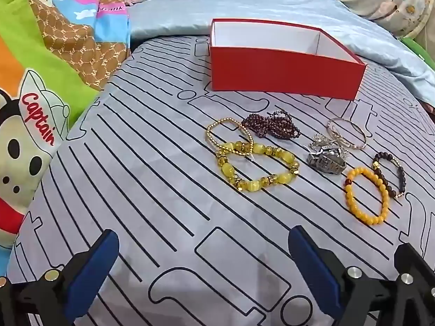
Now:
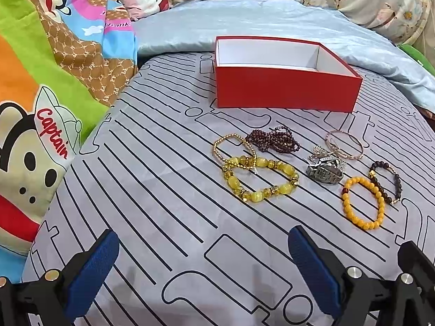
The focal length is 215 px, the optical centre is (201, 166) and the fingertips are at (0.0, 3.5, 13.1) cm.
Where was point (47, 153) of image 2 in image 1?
[33, 140]
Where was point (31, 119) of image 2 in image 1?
[16, 104]
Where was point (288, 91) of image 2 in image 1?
[288, 75]
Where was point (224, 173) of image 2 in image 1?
[218, 160]
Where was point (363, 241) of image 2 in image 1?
[367, 237]
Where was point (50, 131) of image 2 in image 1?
[35, 117]
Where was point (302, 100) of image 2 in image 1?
[302, 86]
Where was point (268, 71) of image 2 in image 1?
[267, 53]
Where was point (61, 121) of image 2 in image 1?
[48, 106]
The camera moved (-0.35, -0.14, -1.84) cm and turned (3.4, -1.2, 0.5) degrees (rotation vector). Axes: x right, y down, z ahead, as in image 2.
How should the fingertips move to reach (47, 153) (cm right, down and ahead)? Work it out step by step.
Same point in image 1: (33, 140)
Lens distortion: too large to triangulate
Depth ≈ 23.9 cm
Right of the camera ≈ -21.1 cm
Down from the camera ≈ -1.8 cm
Offset = (right, down, depth) - fingertips = (-21.1, -1.8, 23.9) - (0.0, 3.5, 13.1) = (-21.1, -5.3, 10.8) cm
Between the fingers? no
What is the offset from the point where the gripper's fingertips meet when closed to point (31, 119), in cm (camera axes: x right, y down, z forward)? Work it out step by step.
Same point in image 1: (16, 104)
Lens distortion: too large to triangulate
Depth ≈ 20.7 cm
Right of the camera ≈ -21.9 cm
Down from the camera ≈ -6.1 cm
Offset = (right, down, depth) - fingertips = (-21.9, -6.1, 20.7) - (0.0, 3.5, 13.1) = (-21.9, -9.6, 7.6) cm
Between the fingers? no
